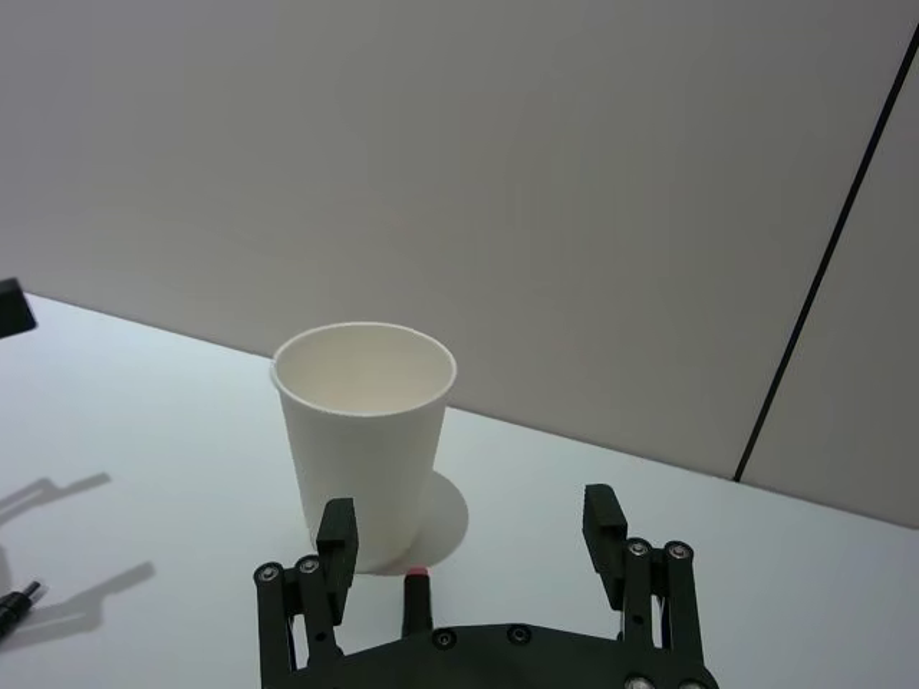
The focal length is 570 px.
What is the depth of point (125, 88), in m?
0.413
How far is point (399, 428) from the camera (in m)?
0.240
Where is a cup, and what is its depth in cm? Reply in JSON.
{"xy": [366, 432], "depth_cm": 23.4}
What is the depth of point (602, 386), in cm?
37.9
